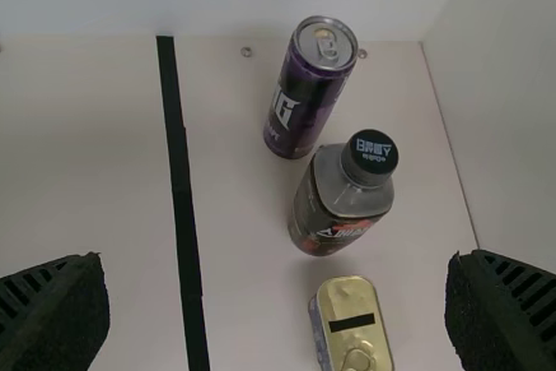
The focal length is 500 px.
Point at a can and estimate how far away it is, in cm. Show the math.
Pixel: (321, 52)
Edge pixels: (279, 78), (338, 97)
Size in the image = √((338 − 279)² + (97 − 78)²) = 62 px
True size ≈ 5.4 cm
Distance from the camera = focal length × true size ÷ size in the image = 500 × 5.4 ÷ 62 = 43.5 cm
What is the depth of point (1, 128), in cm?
47.1
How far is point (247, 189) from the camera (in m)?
0.51
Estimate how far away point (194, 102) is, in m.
0.53
